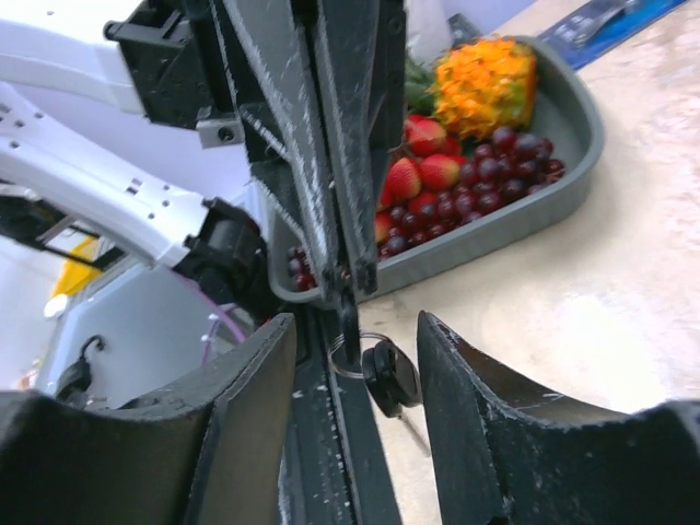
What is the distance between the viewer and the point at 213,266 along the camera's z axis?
0.416 metres

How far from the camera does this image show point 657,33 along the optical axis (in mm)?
447

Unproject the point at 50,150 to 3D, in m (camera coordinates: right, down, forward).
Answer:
(-0.250, -0.097, 0.345)

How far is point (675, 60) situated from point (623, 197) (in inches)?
6.67

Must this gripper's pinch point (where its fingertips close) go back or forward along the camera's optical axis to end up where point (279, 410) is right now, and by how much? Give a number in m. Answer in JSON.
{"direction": "back", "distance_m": 0.032}

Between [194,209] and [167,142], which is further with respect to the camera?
[167,142]

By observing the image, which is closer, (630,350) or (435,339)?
(435,339)

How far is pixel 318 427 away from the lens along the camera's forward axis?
0.406 metres

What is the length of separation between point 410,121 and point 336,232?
37.0 centimetres

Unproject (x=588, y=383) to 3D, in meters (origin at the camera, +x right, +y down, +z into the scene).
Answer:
(0.166, 0.082, 0.307)

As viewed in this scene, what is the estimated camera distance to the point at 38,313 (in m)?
2.415

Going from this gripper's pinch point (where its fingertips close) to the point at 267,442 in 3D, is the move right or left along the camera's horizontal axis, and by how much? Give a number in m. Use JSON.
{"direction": "left", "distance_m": 0.021}

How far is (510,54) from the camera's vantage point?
40.9 centimetres

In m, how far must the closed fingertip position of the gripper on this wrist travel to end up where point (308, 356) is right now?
0.324

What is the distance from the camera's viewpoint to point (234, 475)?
0.078m

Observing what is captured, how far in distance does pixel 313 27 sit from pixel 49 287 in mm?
3021

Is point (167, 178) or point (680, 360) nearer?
point (680, 360)

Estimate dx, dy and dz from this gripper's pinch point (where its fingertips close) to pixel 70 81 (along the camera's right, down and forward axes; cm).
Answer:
(-16.9, -12.9, 10.3)

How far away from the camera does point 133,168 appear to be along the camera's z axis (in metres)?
0.389

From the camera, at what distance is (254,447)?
0.302ft

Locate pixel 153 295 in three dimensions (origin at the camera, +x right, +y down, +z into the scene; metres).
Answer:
(-0.341, 0.044, 0.713)

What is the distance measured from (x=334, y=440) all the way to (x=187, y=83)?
0.310 m

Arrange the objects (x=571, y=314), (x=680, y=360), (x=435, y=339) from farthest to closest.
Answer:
(x=571, y=314)
(x=680, y=360)
(x=435, y=339)

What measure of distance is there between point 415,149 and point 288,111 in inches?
13.85

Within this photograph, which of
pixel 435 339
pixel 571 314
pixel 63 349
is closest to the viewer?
pixel 435 339

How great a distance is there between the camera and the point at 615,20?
0.479 m

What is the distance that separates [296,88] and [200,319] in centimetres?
54.3
